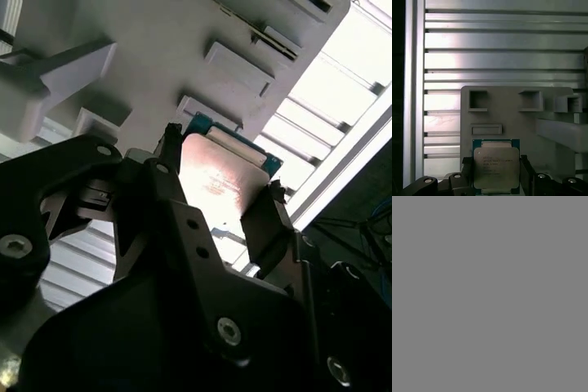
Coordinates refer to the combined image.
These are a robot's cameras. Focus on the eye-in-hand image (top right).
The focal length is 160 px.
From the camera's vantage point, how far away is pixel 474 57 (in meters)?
0.316

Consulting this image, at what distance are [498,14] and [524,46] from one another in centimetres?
8.4

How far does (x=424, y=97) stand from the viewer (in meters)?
0.304

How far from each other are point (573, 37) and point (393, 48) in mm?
1156

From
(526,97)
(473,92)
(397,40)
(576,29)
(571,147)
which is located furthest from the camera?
(397,40)

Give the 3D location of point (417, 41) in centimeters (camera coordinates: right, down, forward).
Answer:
(-14.0, -11.0, 31.0)

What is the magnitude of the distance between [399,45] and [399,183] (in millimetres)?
942

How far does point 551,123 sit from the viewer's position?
248 mm

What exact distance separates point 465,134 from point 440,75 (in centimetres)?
12.1

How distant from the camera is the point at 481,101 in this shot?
304 mm

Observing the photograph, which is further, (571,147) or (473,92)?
(473,92)

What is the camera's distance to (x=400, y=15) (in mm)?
1117

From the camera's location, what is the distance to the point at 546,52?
328mm

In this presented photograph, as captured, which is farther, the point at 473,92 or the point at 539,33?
the point at 539,33

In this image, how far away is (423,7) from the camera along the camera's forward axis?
0.315m

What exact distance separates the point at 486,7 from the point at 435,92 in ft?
0.648

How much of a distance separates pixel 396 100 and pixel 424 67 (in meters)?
0.947

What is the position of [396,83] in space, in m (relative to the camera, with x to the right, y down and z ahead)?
(-0.645, -0.100, 1.099)

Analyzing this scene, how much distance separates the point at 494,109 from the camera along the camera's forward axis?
0.999 ft

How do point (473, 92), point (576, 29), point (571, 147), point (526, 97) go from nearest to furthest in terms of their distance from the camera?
point (571, 147), point (473, 92), point (526, 97), point (576, 29)

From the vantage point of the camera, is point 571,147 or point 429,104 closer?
point 571,147

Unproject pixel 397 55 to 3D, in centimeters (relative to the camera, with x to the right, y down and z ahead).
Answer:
(-64.4, -29.6, 110.2)

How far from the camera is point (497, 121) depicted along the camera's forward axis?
303 millimetres
